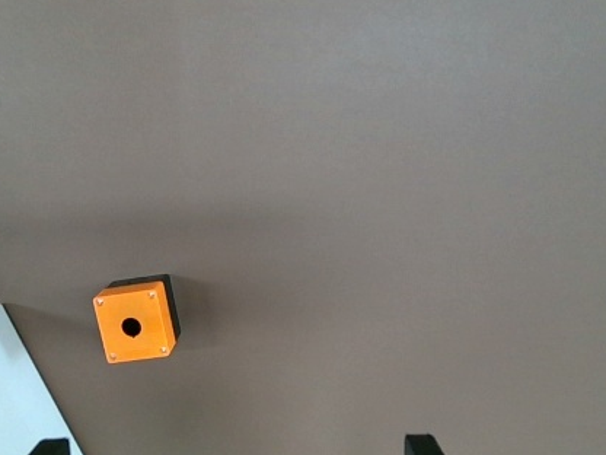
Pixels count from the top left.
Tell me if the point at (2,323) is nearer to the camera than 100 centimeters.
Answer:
Yes.
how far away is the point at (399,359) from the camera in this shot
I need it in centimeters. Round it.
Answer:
68 centimeters.
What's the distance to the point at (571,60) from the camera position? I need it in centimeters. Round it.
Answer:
61 centimeters.
